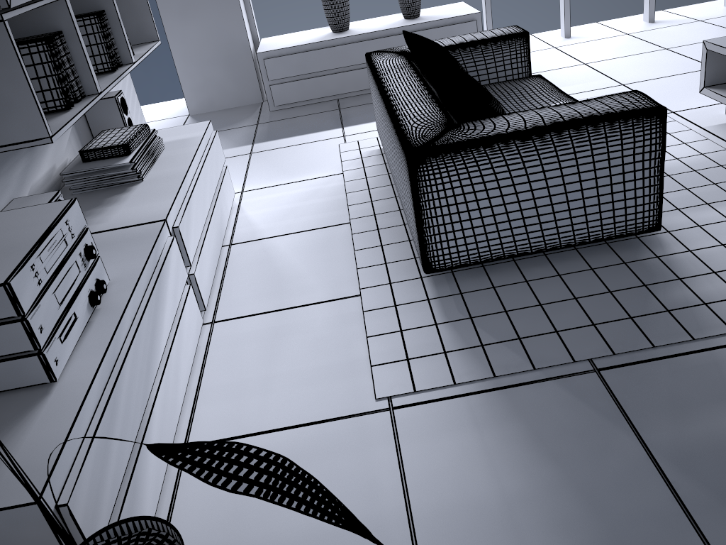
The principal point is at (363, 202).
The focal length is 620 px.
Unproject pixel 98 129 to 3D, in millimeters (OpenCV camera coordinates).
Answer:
(-1273, -354, 3012)

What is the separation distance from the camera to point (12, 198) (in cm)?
223

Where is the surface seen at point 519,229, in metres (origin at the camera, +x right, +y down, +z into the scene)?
(0.56, 0.09, 2.22)

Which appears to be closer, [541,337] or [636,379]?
[636,379]

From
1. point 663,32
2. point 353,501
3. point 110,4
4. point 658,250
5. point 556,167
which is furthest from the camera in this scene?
point 663,32

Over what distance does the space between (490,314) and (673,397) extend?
61 centimetres

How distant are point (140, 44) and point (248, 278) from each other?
1687 millimetres

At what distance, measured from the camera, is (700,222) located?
2.40m

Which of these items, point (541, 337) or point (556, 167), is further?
point (556, 167)

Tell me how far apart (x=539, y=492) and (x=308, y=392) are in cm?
74

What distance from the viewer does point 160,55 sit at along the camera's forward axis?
16.2 meters

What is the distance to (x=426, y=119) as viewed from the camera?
232 centimetres

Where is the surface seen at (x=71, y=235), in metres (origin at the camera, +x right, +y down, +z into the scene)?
(-0.75, 0.09, 1.61)

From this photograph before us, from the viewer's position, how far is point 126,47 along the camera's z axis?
295cm

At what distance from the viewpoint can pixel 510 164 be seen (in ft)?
6.92

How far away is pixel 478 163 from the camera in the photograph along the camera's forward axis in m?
2.10

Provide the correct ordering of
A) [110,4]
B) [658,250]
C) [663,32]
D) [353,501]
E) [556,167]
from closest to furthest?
[353,501] → [556,167] → [658,250] → [110,4] → [663,32]

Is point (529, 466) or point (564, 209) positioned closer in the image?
point (529, 466)

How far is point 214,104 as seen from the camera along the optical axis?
501cm

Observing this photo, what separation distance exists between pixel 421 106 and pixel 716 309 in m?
1.23

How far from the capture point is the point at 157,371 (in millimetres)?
1746

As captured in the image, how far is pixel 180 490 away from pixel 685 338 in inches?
59.1

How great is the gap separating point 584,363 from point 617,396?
5.9 inches
